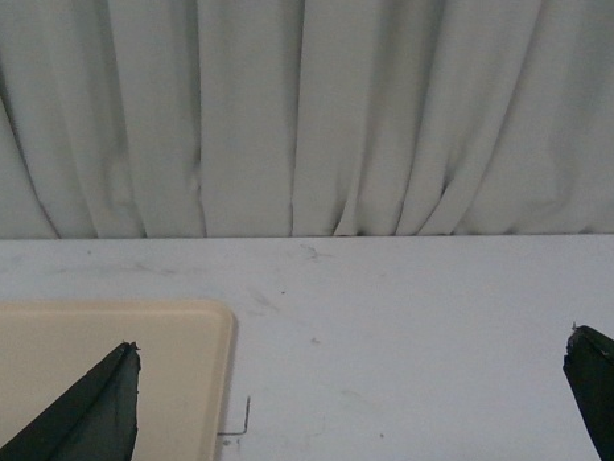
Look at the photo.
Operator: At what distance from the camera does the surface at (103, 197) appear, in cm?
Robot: 57.1 cm.
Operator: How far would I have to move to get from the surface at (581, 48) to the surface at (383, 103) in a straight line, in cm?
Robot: 19.0 cm.
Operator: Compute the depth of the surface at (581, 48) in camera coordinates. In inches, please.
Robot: 19.6 in.
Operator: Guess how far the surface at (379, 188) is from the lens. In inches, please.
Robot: 22.7 in.
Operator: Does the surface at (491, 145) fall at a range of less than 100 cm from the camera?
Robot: Yes.
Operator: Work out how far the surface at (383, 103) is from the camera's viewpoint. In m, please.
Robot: 0.521 m.
